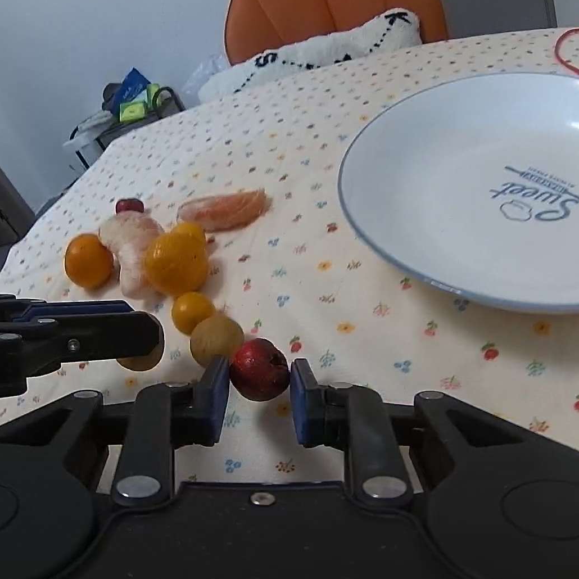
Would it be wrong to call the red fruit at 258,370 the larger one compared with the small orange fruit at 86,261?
yes
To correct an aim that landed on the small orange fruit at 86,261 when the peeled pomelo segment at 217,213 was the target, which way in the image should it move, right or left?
right
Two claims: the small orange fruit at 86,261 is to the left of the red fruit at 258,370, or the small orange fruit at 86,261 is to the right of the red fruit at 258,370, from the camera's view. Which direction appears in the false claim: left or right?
right
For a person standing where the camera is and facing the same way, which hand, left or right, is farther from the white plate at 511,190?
left
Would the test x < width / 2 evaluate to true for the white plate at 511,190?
no
